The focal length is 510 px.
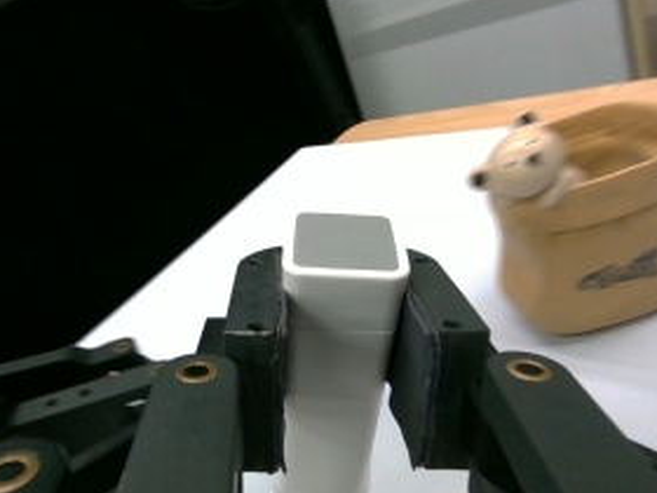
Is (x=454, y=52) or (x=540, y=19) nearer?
(x=540, y=19)

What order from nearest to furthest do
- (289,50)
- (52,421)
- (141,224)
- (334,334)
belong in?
(334,334) < (52,421) < (141,224) < (289,50)

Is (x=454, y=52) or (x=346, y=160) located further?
(x=454, y=52)

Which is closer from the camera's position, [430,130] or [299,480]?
[299,480]

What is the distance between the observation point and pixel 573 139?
25.1cm

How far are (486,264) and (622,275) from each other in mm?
97

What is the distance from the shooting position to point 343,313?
7.6 centimetres

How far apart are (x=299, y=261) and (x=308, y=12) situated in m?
1.559

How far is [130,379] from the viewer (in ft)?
0.503

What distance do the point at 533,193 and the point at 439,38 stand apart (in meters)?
1.475

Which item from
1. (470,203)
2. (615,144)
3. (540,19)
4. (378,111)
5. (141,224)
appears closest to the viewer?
(615,144)

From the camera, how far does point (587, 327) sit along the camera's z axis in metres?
0.231

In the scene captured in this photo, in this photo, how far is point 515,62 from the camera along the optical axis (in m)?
1.453

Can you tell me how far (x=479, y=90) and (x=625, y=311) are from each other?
4.781 feet

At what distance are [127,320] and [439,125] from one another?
372 millimetres

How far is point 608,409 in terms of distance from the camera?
20.7cm

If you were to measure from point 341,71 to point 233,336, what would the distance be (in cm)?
161.8

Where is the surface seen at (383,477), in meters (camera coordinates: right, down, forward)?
(0.023, 0.100, 0.221)

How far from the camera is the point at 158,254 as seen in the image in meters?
1.275

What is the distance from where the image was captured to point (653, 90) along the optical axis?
0.427 meters

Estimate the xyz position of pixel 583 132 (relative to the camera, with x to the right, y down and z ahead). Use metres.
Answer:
(0.119, -0.053, 0.249)

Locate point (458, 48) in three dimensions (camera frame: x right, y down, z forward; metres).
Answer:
(0.373, -0.575, 1.516)

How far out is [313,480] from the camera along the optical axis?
0.312 feet
